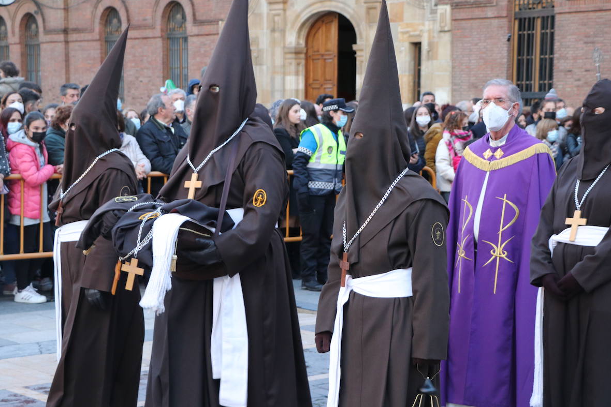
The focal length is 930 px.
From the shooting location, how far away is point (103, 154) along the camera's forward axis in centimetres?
575

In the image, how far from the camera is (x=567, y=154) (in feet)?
38.9

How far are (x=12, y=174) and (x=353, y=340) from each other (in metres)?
6.18

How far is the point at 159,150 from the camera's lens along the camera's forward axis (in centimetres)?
1042

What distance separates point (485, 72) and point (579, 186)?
15.2m

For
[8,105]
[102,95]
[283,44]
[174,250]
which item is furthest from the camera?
[283,44]

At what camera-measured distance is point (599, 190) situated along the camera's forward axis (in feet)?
16.5

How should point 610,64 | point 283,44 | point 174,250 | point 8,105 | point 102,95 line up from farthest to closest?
point 283,44
point 610,64
point 8,105
point 102,95
point 174,250

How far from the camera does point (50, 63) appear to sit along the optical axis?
3044cm

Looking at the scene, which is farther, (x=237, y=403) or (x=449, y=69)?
(x=449, y=69)

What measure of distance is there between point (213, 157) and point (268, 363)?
1052 millimetres

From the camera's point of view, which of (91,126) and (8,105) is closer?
(91,126)

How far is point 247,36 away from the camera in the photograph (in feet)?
15.1

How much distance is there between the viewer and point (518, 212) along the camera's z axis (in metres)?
5.70

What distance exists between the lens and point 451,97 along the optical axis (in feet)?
67.3

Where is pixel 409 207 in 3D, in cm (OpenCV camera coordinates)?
(47, 2, 415)

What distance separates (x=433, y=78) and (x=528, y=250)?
15401mm

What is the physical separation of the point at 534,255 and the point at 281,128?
5.87 metres

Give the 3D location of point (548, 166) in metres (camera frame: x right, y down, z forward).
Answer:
(1.51, -0.23, 5.74)

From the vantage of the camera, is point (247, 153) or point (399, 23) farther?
point (399, 23)

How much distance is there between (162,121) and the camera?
34.3 feet

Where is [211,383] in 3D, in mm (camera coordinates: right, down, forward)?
(-458, 881, 4523)

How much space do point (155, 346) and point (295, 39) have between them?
19.6 meters
